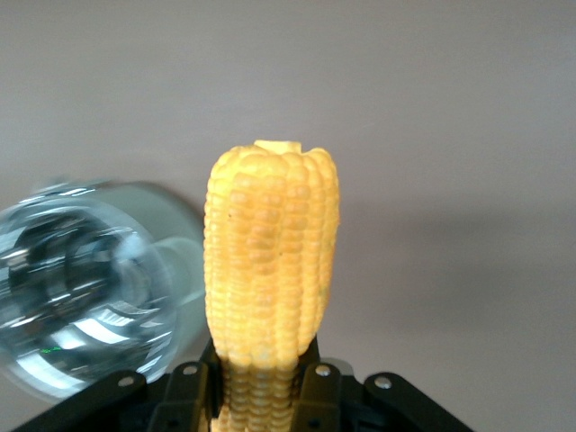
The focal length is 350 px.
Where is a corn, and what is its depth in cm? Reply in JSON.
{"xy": [273, 197], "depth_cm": 10.5}
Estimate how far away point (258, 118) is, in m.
0.43
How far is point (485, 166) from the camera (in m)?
0.40
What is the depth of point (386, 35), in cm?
39.2
